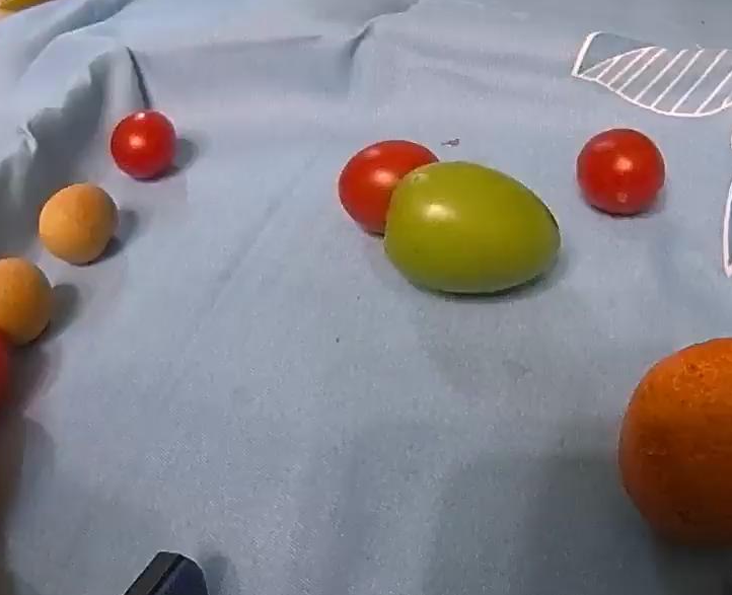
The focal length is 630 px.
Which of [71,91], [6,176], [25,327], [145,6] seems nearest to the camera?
[25,327]

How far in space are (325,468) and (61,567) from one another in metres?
0.065

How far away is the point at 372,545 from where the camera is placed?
0.114 metres

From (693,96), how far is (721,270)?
8.5cm

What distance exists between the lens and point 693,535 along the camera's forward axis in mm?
91

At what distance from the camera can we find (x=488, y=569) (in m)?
0.107

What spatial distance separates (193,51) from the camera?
0.247 m

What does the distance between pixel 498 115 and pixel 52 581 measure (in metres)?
0.204

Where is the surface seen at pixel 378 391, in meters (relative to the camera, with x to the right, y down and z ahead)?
(0.003, 0.022, 0.142)

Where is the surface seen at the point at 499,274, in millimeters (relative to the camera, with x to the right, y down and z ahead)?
(31, -6, 145)

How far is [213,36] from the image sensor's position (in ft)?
0.813

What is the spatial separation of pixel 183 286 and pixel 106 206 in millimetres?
44

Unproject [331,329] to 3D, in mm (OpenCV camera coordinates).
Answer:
(-9, 8, 159)

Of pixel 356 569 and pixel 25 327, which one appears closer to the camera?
pixel 356 569

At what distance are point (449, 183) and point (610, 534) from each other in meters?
0.088

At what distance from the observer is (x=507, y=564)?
10.7cm

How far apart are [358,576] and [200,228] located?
0.417ft

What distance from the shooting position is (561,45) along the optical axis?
0.217m

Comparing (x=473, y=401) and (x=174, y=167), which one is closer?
(x=473, y=401)

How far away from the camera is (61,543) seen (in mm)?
120

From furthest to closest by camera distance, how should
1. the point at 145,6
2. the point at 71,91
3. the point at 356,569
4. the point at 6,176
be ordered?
the point at 145,6 → the point at 71,91 → the point at 6,176 → the point at 356,569

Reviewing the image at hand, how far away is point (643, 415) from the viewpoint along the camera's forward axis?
0.096m
